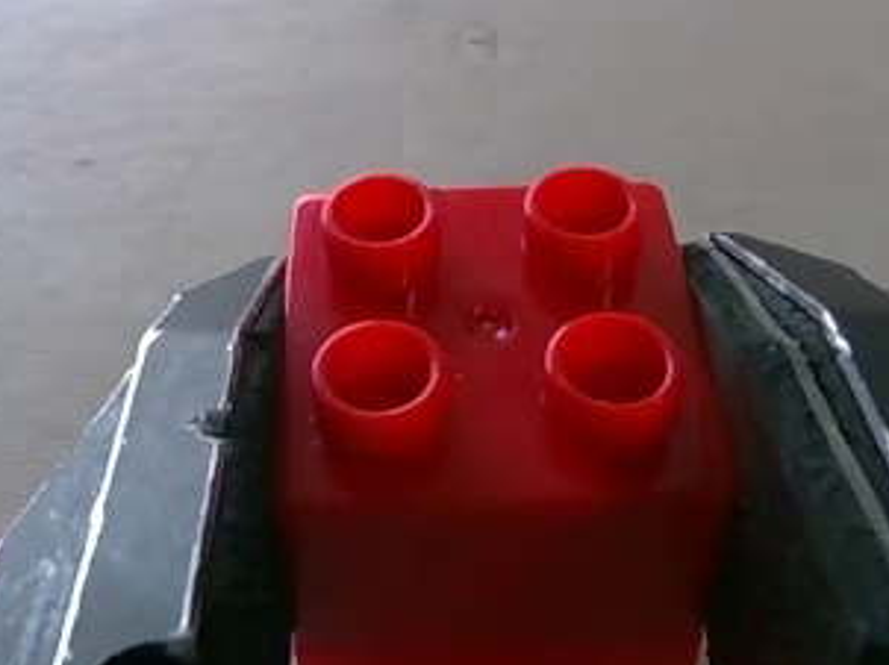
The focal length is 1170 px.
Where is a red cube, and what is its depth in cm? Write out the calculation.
Position in the image: (493, 457)
Opposite edges: (282, 469), (729, 452)
Apparent size = √((729 - 282)² + (469 - 452)²) = 447 px
Real size ≈ 2.8 cm
Distance from the camera = focal length × real size / apparent size = 1170 × 2.8 / 447 = 7.3 cm
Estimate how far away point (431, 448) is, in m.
0.074
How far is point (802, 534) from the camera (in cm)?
6.3
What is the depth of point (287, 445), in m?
0.075
